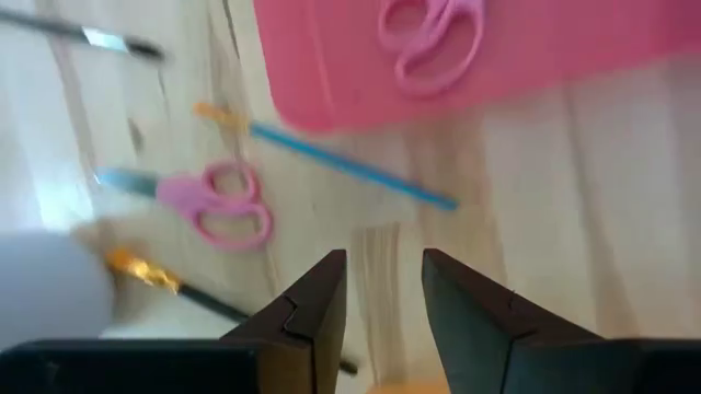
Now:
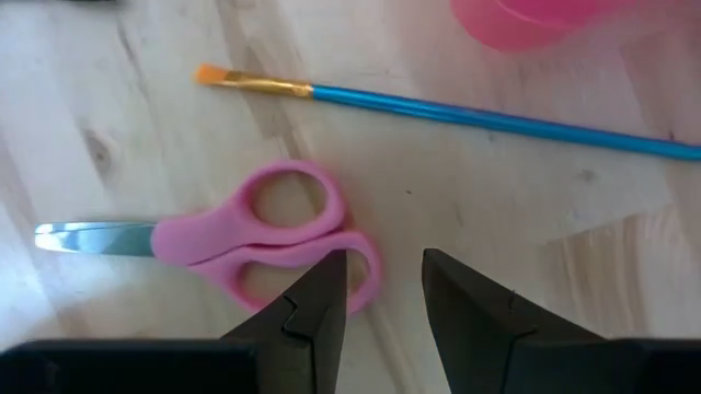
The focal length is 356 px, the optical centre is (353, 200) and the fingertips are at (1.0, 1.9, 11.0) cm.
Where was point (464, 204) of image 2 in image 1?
[318, 201]
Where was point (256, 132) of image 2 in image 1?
[221, 144]
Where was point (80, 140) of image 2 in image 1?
[127, 127]
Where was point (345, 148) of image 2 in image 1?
[264, 161]
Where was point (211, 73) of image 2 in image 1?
[203, 108]
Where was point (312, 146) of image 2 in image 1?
[248, 156]
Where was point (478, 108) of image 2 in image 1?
[331, 153]
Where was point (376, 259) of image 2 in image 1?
[269, 219]
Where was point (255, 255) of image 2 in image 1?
[208, 207]
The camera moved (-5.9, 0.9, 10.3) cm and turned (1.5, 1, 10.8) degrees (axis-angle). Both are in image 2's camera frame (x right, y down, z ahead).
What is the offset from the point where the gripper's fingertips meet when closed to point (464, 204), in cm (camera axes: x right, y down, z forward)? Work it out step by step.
Same point in image 1: (318, 201)
Lens distortion: small
Without the rotation = (318, 201) rotated by (-1.5, -1, -10.8) degrees = (313, 217)
Parallax in x = 313 - 464 = -151 px
Pixels from centre = 313 - 353 = -40 px
Depth = (focal length * move right - pixels from centre * move ahead) / parallax = (356 * (-5.9) - (-40) * 10.3) / (-151) = (-2100.4 - (-412)) / (-151) = -1688.4 / (-151) = 11.2 cm
Right of the camera = (x - centre x) * depth / focal length = (464 - 353) * 11.2 / 356 = 3.5 cm
Down from the camera = (y - centre y) * depth / focal length = (204 - 200) * 11.2 / 356 = 0.1 cm
From the fingertips = (right, down, depth) - fingertips = (3.5, 0.1, 11.2) - (1.0, 1.9, 11.0) = (2.5, -1.8, 0.2) cm
Would the fingertips close on that exact spot? maybe
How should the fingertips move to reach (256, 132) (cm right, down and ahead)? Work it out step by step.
Same point in image 1: (221, 144)
Lens distortion: small
Without the rotation = (221, 144) rotated by (-1.5, -1, -10.8) degrees = (207, 179)
Parallax in x = 207 - 256 = -49 px
Pixels from centre = 207 - 353 = -146 px
Depth = (focal length * move right - pixels from centre * move ahead) / parallax = (356 * (-5.9) - (-146) * 10.3) / (-49) = (-2100.4 - (-1503.8)) / (-49) = -596.6 / (-49) = 12.2 cm
Right of the camera = (x - centre x) * depth / focal length = (256 - 353) * 12.2 / 356 = -3.3 cm
Down from the camera = (y - centre y) * depth / focal length = (132 - 200) * 12.2 / 356 = -2.3 cm
From the fingertips = (right, down, depth) - fingertips = (-3.3, -2.3, 12.2) - (1.0, 1.9, 11.0) = (-4.3, -4.2, 1.2) cm
Would the fingertips close on that exact spot? no
